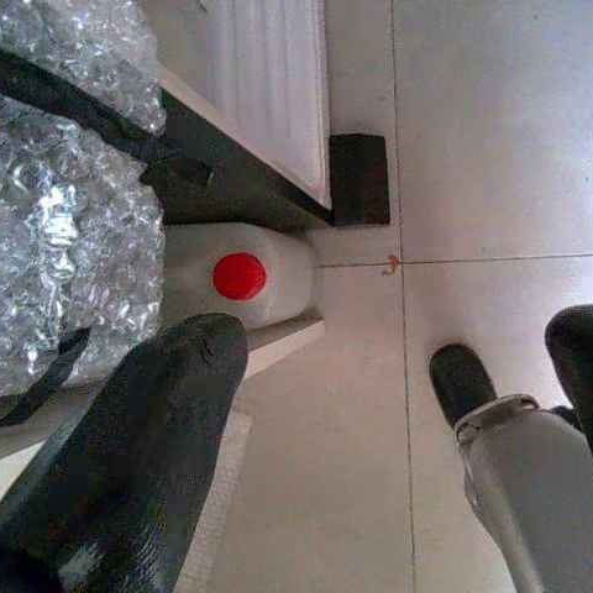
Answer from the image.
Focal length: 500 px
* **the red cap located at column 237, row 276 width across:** 2 inches
